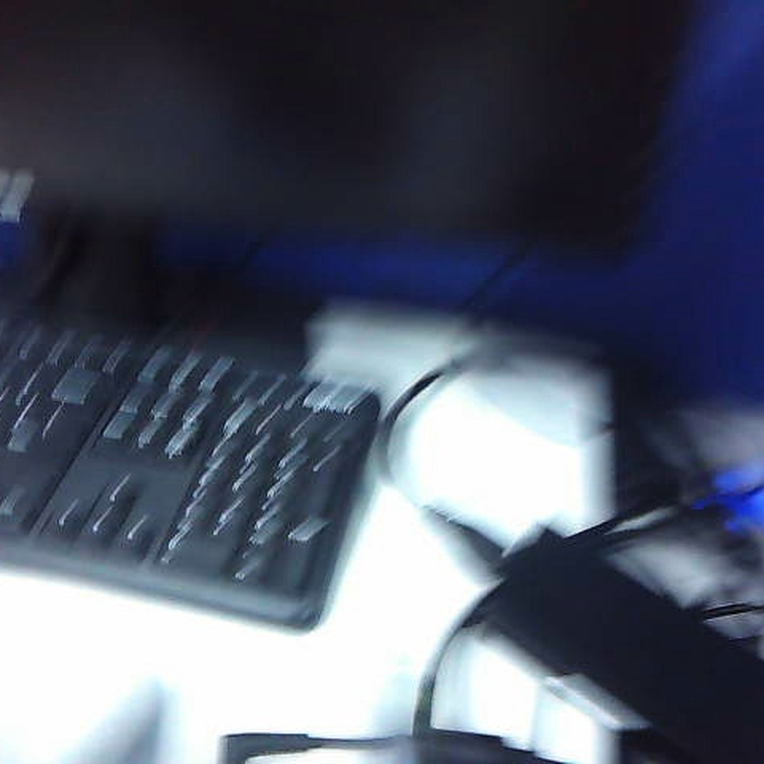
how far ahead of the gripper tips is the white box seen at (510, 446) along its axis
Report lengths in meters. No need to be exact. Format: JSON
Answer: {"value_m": 0.29}
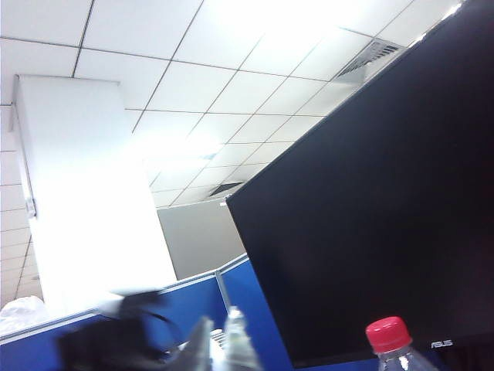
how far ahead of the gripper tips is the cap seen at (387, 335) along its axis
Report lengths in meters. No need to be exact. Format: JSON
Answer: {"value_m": 0.09}
